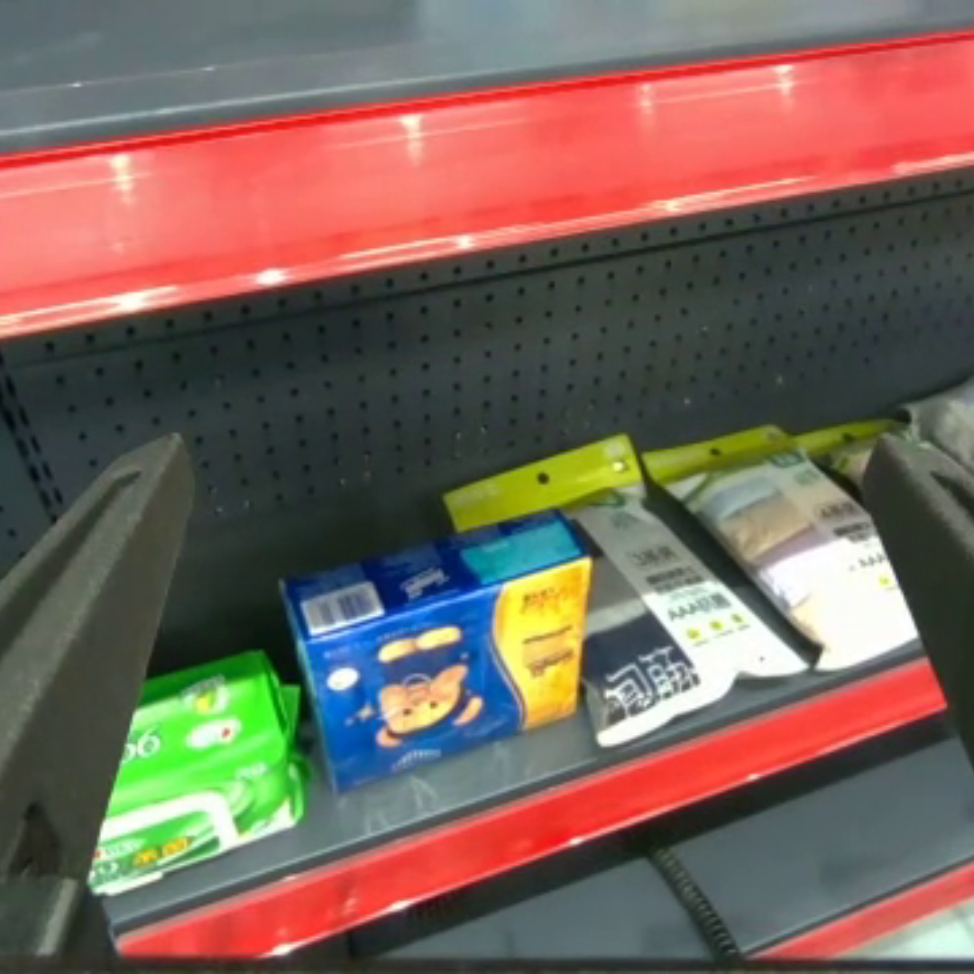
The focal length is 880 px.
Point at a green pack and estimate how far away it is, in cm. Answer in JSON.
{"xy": [212, 769], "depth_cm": 44.4}
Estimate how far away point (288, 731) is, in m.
0.467
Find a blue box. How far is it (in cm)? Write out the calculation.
Location: (442, 626)
Opposite edges: (309, 686), (586, 612)
Apparent size = sqrt((586 - 309)^2 + (686 - 612)^2) = 287 px
Real size: about 15.9 cm
Distance = focal length * real size / apparent size = 880 * 15.9 / 287 = 48.8 cm
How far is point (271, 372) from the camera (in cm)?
58.3
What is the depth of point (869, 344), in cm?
76.8
